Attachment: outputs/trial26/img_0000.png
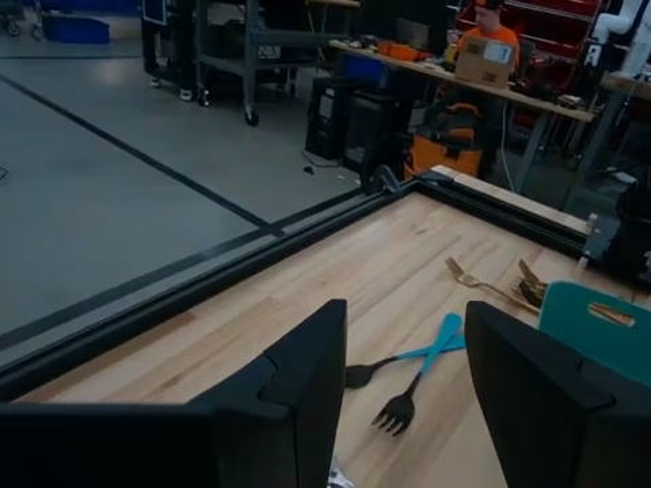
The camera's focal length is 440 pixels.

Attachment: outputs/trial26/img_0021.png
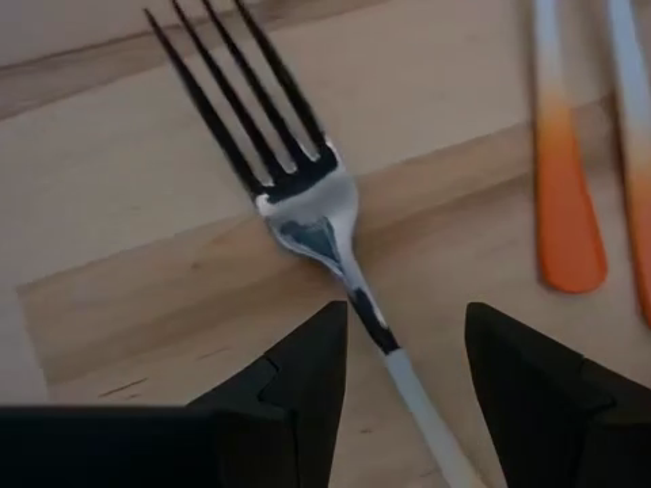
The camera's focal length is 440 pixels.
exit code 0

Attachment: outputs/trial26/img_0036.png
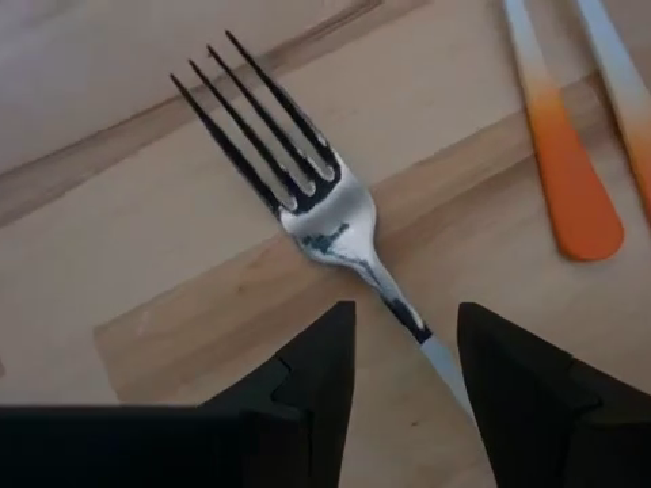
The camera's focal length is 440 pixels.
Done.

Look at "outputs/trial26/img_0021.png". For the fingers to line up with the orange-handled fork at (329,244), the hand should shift 2 cm left.
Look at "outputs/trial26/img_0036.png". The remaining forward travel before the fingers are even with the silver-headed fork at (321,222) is 3 cm.
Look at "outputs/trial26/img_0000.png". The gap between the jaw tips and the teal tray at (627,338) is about 44 cm.
